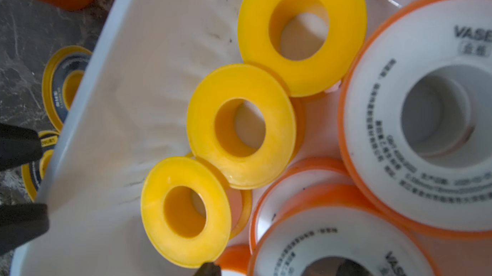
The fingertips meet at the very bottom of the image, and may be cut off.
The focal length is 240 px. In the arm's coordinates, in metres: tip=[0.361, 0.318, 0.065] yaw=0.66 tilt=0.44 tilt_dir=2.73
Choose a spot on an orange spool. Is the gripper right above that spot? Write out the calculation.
Orange spool: at (307, 247)
Going straight down, the gripper lands at: (280, 272)
Gap right in the image ≈ 0.011 m
Gap up in the image ≈ 0.012 m
Image right, in the arm's axes = (cos(yaw), sin(yaw)) = (cos(0.66), sin(0.66)) = (0.790, 0.613)
Image up, in the arm's axes = (-sin(yaw), cos(yaw)) = (-0.613, 0.790)
Move = gap right * image right + gap up * image up = 0.011 * (0.790, 0.613) + 0.012 * (-0.613, 0.790) = (0.001, 0.016) m
Goal = tip + move = (0.361, 0.318) + (0.001, 0.016) = (0.362, 0.334) m
Length of the move = sqrt(0.001^2 + 0.016^2) = 0.016 m
Lined up (within 0.02 m)? 0.016 < 0.02, so yes
